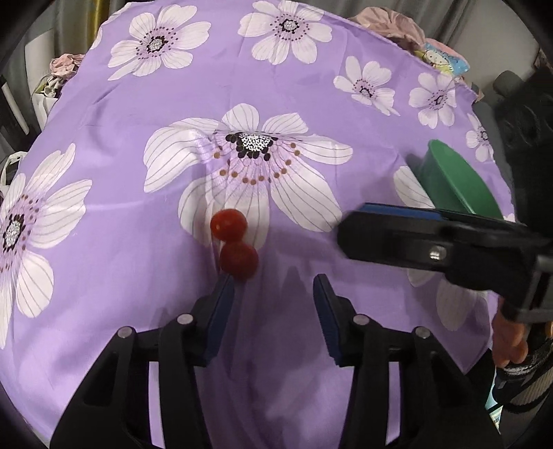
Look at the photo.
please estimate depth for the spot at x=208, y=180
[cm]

17.8 cm

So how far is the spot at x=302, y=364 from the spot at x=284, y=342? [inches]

0.8 in

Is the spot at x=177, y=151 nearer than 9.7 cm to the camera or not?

no

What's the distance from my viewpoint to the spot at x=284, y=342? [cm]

13.1 cm

